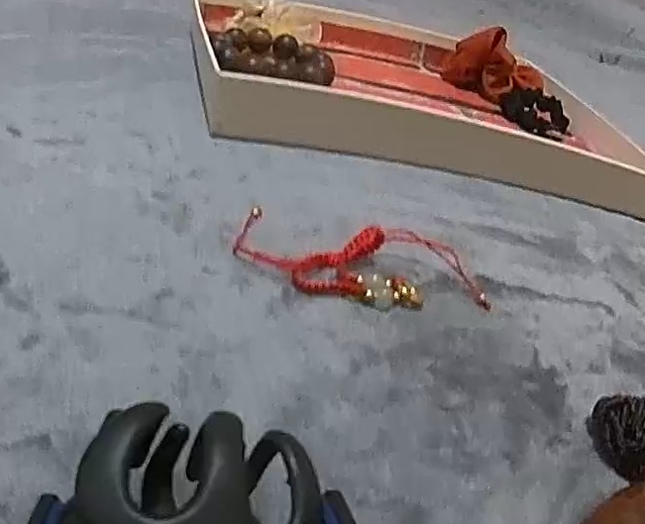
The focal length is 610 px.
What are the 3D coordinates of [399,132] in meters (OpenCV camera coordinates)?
(0.043, -0.070, 0.326)

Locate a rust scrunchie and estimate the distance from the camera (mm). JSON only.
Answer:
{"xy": [483, 54], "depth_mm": 498}

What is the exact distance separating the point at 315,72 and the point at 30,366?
292 mm

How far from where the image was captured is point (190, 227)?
0.760ft

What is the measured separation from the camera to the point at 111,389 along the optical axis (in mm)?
159

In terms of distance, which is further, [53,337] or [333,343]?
[333,343]

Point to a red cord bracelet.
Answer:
(338,274)

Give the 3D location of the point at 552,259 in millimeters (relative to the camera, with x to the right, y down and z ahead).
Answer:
(117, -4, 293)

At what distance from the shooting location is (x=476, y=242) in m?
0.283

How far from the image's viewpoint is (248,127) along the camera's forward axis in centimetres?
30.8

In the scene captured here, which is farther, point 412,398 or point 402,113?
point 402,113

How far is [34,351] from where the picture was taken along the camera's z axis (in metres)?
0.162

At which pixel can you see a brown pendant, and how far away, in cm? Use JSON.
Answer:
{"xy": [622, 518], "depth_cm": 16.0}

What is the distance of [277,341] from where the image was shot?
19.2 centimetres

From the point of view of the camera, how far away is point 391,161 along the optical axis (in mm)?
335

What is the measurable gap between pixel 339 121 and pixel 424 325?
139 millimetres

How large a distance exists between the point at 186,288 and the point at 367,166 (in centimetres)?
15.0

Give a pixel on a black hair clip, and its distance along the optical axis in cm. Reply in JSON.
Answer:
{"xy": [196, 518], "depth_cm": 9.0}

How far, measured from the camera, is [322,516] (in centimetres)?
10.5

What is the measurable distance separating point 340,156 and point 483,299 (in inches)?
4.75

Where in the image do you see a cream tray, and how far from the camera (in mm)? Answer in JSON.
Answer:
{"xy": [424, 142], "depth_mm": 333}

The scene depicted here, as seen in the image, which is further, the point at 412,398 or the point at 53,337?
the point at 412,398
